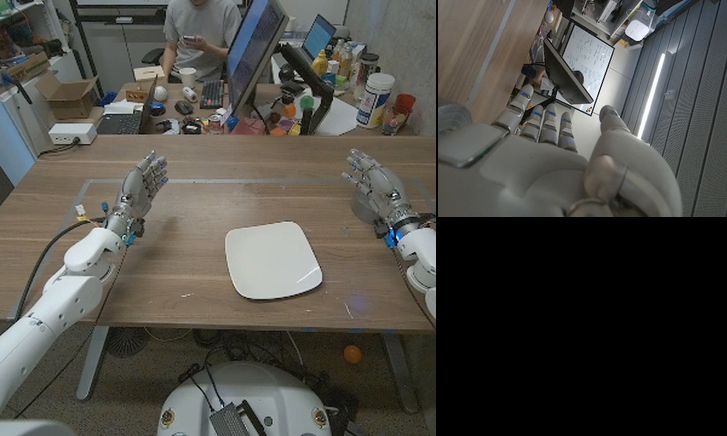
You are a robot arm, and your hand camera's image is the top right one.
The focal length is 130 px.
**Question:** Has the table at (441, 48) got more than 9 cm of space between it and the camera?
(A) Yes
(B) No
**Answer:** A

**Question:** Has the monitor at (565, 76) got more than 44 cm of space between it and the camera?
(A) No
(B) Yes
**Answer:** B

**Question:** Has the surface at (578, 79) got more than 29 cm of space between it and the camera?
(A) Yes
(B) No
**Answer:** A

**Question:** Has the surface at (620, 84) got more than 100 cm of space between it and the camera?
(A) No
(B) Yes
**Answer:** B

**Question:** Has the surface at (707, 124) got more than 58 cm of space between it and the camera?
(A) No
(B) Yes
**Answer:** B

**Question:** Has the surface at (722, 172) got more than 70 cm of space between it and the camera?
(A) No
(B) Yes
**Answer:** B

